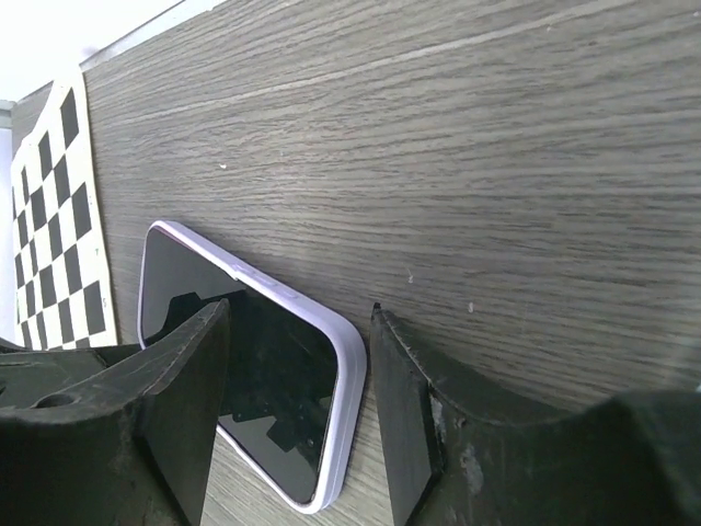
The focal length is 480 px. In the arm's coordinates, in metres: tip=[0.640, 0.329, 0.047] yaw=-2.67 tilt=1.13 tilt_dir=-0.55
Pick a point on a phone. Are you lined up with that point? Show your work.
Phone: pixel (296, 369)
Where the gripper would land if lowered vertically: (325, 315)
Offset right in the image ≈ -0.014 m
Offset up in the image ≈ -0.020 m
Image right, in the arm's axes = (cos(yaw), sin(yaw)) = (cos(-2.67), sin(-2.67)) = (-0.891, -0.454)
Image up, in the arm's axes = (-sin(yaw), cos(yaw)) = (0.454, -0.891)
Move = offset right × image right + offset up × image up = -0.014 × (-0.891, -0.454) + (-0.020) × (0.454, -0.891) = (0.003, 0.024) m
Target = tip + move = (0.640, 0.329) + (0.003, 0.024) = (0.643, 0.353) m
Distance to move = √(0.003² + 0.024²) = 0.024 m
Lined up (within 0.02 m)? 0.024 ≥ 0.02, so no
